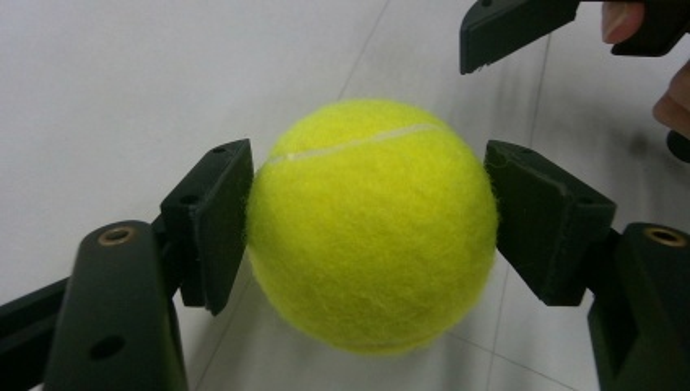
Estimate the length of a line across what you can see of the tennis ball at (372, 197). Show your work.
Actual span: about 5.6 cm
Edge pixels: (372, 101), (372, 352)
Apparent span = 352 - 101 = 251 px
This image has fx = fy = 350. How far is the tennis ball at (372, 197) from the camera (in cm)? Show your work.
Distance = focal length * actual span / apparent span = 350 * 5.6 / 251 = 7.8 cm
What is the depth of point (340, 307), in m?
0.075
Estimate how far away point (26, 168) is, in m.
0.113
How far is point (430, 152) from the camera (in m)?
0.080
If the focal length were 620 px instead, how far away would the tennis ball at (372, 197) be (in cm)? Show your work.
Distance = focal length * actual span / apparent span = 620 * 5.6 / 251 = 13.8 cm
